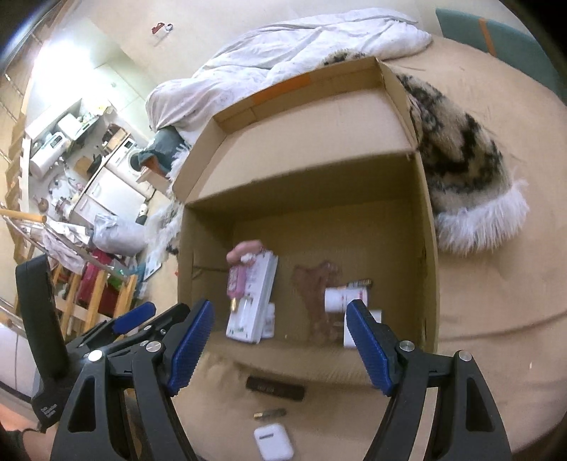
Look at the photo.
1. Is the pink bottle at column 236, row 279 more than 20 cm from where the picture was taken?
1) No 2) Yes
2
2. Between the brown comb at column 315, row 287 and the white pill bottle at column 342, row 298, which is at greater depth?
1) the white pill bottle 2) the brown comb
2
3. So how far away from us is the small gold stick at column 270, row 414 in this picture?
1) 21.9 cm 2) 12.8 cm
1
